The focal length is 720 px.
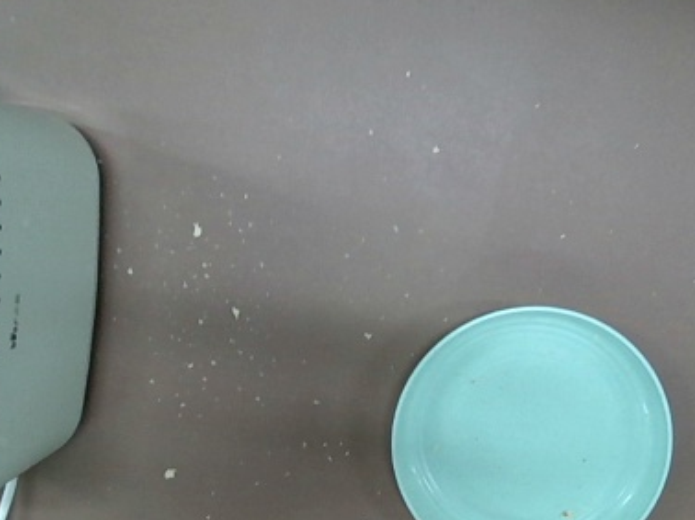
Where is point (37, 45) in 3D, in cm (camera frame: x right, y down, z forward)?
(-21.8, -15.1, 52.2)

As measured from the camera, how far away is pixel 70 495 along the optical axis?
545 mm

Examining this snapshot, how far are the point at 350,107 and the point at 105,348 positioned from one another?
0.823 feet

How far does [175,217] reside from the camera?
523 millimetres

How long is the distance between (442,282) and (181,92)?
22.8cm

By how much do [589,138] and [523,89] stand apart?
0.058m

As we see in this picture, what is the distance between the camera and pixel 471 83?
0.498 m

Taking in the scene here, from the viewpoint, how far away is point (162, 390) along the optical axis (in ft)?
1.748

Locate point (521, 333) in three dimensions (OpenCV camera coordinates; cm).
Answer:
(12.3, 5.2, 49.7)

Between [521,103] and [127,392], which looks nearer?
[521,103]

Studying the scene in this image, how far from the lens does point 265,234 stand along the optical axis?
51.8 centimetres

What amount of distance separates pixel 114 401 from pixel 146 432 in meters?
0.033

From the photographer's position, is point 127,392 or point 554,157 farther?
point 127,392

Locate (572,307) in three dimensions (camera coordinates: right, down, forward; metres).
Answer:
(0.162, 0.035, 0.503)

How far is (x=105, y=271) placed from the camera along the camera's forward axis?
52.9cm

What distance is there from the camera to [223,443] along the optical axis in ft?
1.745

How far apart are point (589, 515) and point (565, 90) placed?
306 millimetres

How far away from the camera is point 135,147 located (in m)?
0.522

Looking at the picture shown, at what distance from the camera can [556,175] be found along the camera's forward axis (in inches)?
19.58

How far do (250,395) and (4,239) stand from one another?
0.681ft

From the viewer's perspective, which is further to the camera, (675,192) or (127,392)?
(127,392)
